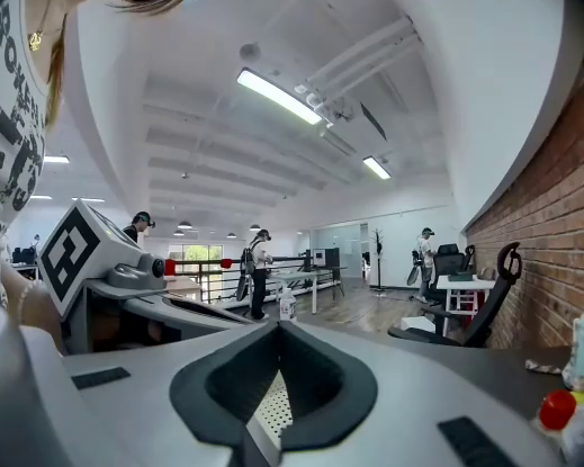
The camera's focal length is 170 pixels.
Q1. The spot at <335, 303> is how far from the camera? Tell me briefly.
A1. It's about 3.56 metres away.

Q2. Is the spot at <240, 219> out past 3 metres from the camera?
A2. yes

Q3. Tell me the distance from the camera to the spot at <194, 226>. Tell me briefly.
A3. It's about 5.87 metres away.

